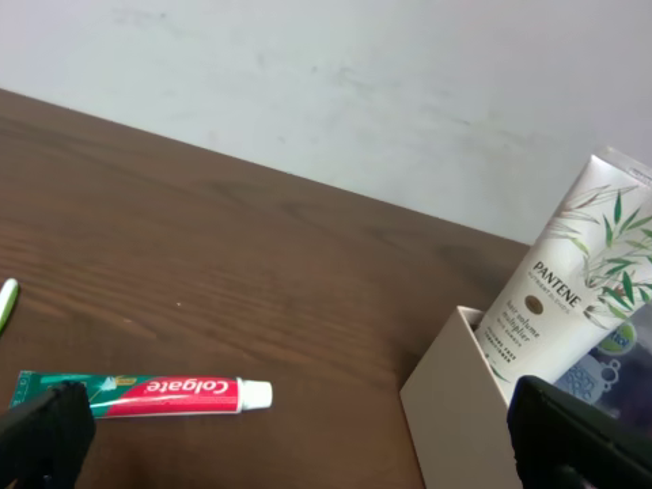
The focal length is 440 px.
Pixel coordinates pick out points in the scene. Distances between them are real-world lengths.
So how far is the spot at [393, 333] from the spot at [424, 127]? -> About 31.3 centimeters, straight-line.
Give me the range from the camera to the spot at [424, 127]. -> I'd estimate 59.7 centimeters.
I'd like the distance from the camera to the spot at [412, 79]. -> 56.1 centimeters or so.
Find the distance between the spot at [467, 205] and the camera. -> It's about 66.6 centimeters away.
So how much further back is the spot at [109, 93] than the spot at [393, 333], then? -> My estimate is 14.4 centimeters.
